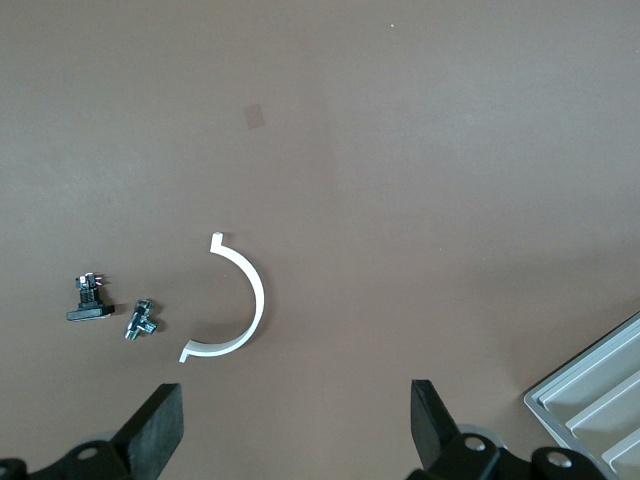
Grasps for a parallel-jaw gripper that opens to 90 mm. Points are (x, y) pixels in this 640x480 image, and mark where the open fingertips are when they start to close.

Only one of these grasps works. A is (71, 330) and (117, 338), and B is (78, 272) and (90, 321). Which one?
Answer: B

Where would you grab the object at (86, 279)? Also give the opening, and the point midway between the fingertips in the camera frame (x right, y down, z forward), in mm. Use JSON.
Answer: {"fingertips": [[85, 269], [95, 322]], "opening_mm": 79, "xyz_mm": [-338, 75, 558]}

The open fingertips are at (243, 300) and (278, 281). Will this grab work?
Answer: Yes

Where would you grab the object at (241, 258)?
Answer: [[248, 311], [268, 317]]

